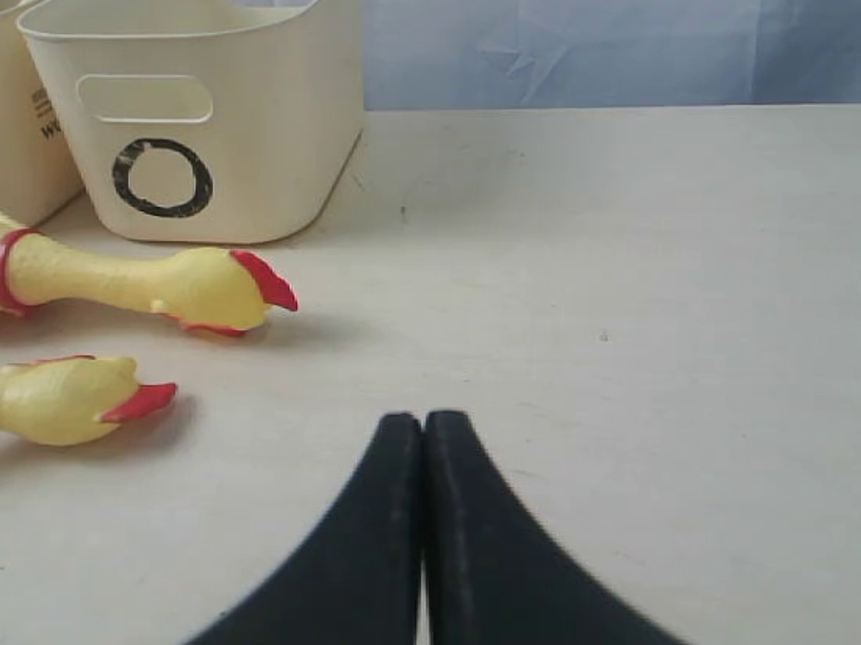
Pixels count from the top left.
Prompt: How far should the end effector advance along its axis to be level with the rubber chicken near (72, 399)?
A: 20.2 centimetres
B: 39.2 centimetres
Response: A: 20.2 centimetres

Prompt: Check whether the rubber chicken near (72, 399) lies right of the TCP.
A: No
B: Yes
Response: A: No

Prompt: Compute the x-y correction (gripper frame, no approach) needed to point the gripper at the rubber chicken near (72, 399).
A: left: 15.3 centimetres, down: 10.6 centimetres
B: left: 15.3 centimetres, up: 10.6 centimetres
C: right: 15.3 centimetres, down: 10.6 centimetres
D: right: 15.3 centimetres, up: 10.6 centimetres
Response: A: left: 15.3 centimetres, down: 10.6 centimetres

